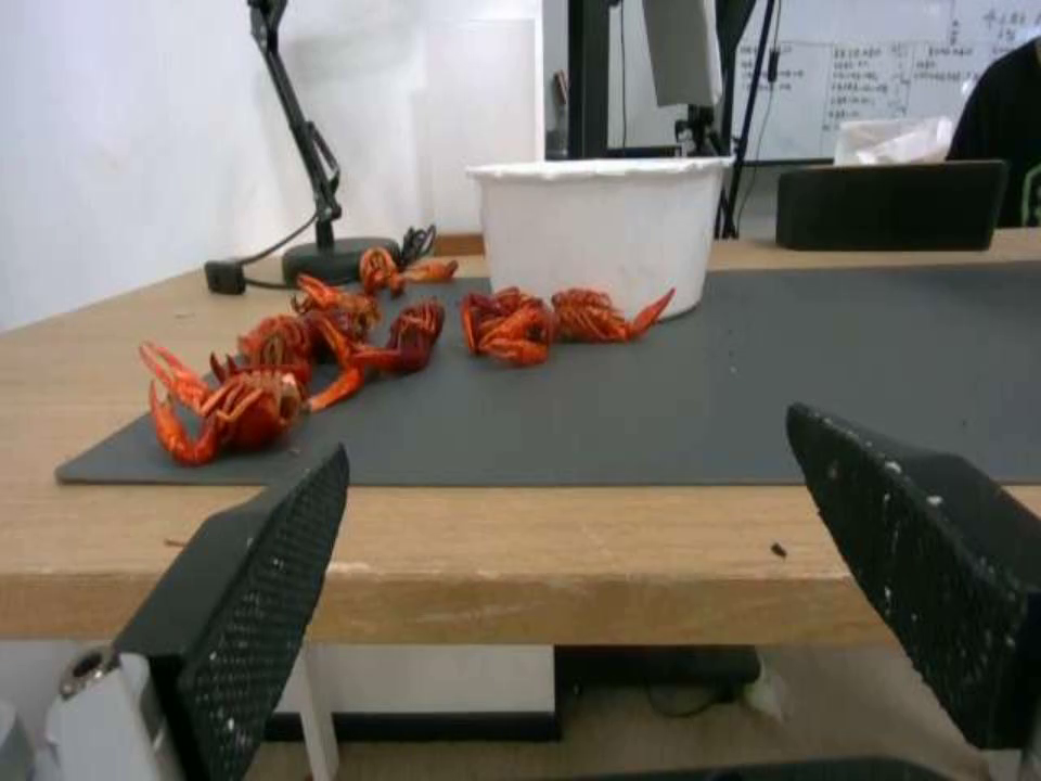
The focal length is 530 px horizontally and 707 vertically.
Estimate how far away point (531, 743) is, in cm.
109.2
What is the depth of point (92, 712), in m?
0.06
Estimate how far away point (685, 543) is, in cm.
18.9
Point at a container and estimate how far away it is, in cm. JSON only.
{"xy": [619, 229], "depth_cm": 37.2}
